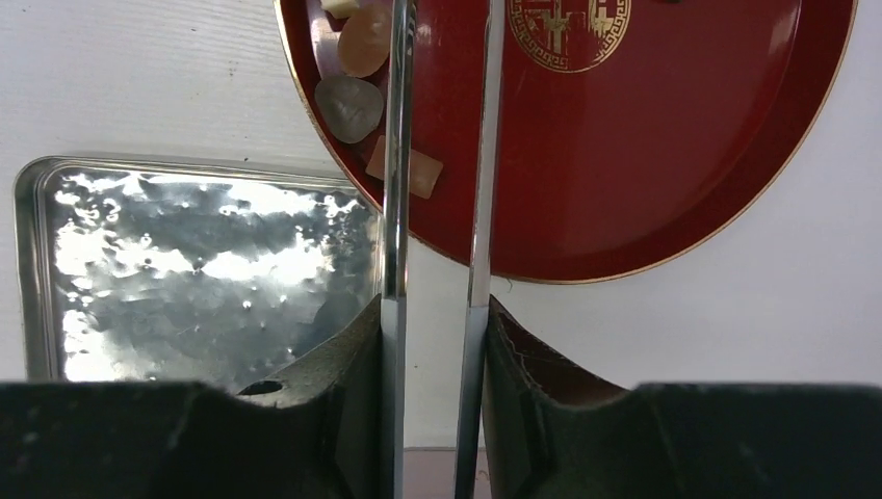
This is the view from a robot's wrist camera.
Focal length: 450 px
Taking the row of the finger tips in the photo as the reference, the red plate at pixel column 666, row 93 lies above it.
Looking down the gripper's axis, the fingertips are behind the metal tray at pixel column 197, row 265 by 0.069 m.
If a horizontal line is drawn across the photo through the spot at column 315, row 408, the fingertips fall above it.
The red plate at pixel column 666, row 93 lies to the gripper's right.
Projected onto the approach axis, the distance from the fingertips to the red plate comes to 0.154 m.
